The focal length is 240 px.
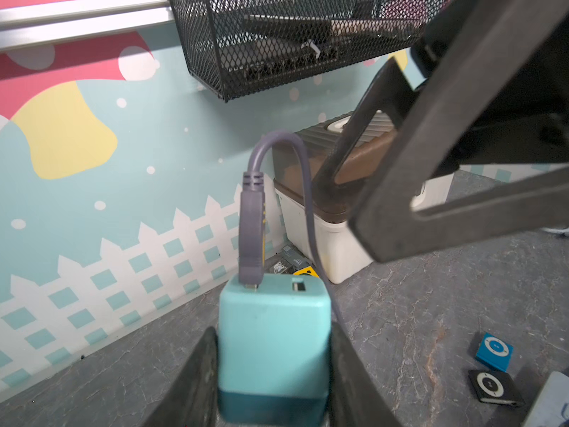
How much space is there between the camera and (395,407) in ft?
0.960

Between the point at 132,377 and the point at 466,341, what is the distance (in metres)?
0.477

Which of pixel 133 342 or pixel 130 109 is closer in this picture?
pixel 130 109

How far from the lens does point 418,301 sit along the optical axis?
15.54 inches

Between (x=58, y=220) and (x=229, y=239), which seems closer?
(x=58, y=220)

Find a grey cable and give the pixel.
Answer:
[276,133]

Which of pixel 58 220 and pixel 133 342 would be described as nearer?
pixel 58 220

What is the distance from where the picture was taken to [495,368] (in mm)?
307

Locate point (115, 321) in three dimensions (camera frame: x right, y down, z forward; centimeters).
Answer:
(-31.7, 18.9, 43.1)

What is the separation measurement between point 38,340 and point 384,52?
66.2 centimetres

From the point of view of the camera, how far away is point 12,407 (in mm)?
334

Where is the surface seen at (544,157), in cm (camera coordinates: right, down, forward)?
(9.6, -2.0, 9.4)

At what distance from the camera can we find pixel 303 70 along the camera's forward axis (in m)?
0.255

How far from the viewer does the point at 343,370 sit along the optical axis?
74mm

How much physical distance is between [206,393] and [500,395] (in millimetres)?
360

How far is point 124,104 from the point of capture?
1.044 ft

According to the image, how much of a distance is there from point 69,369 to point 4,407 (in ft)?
0.268

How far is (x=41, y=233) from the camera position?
32.3 centimetres
